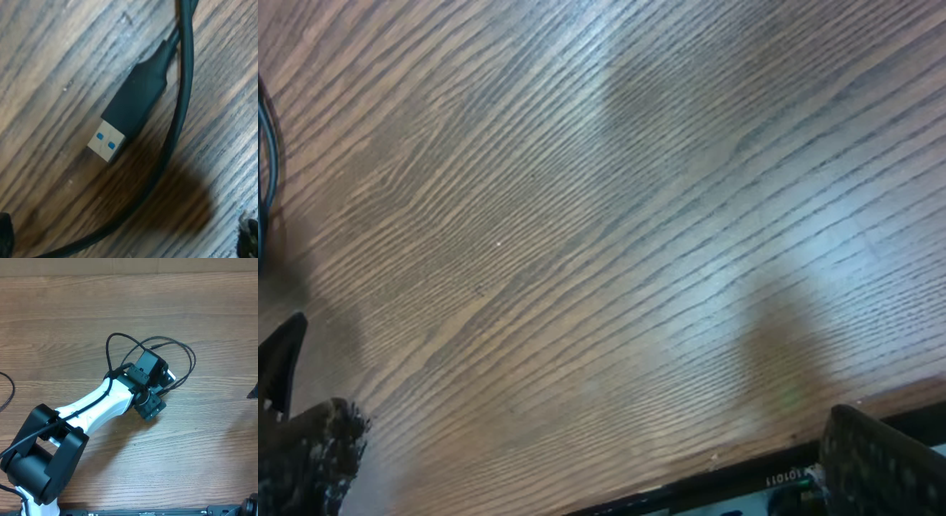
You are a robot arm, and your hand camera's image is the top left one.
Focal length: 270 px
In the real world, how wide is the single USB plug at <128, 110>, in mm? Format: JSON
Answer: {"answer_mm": 15}
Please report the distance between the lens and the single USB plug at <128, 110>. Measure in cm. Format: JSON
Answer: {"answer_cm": 10.7}
